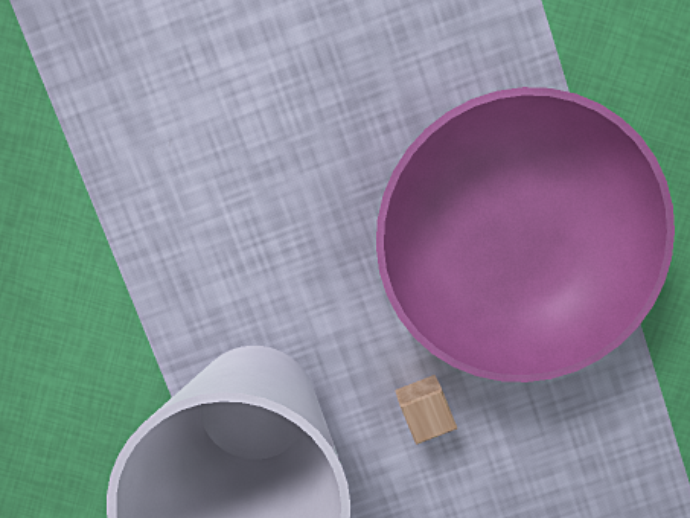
Relative to the camera, the cube @ (425, 409) sits at a depth of 28.0 cm.
The distance from the camera to the bowl @ (524, 235) comes out to 28.4 cm.
The distance from the camera to the cup @ (232, 486) is 27.7 cm.
From the viewpoint of this photo, the point at (309, 186) is 28.1 cm away.
The point at (343, 58) appears at a camera distance of 27.2 cm.
The bowl @ (524, 235) lies at a distance from the cup @ (232, 486) of about 16.4 cm.
